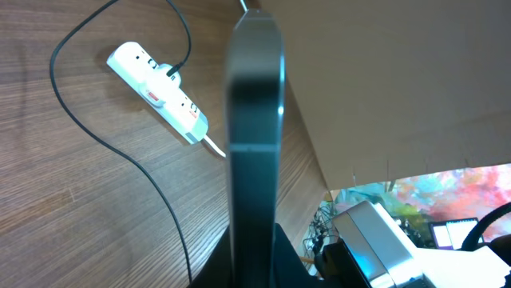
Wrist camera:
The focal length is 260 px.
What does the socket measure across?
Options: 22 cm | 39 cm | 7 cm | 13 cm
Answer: 7 cm
